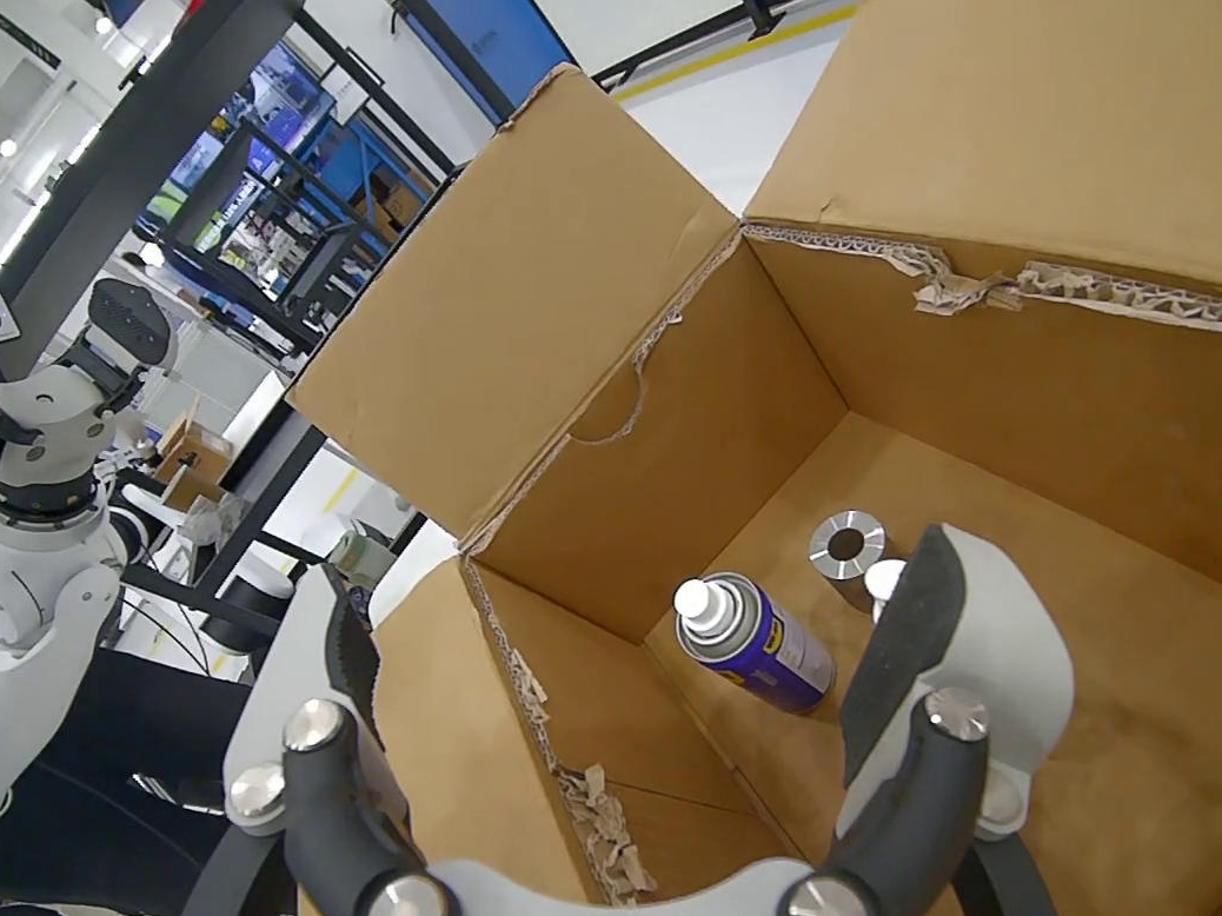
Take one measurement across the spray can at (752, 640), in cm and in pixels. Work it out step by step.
True size ≈ 3.9 cm
Edges: (727, 679), (776, 605)
Apparent size = √((776 − 727)² + (679 − 605)²) = 89 px
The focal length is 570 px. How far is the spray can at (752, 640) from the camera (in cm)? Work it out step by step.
Depth = focal length × true size / apparent size = 570 × 3.9 / 89 = 25.0 cm
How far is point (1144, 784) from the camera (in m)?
0.213
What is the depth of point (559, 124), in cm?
28.1
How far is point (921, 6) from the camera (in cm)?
23.4
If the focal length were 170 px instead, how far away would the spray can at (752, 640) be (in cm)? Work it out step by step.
Depth = focal length × true size / apparent size = 170 × 3.9 / 89 = 7.4 cm
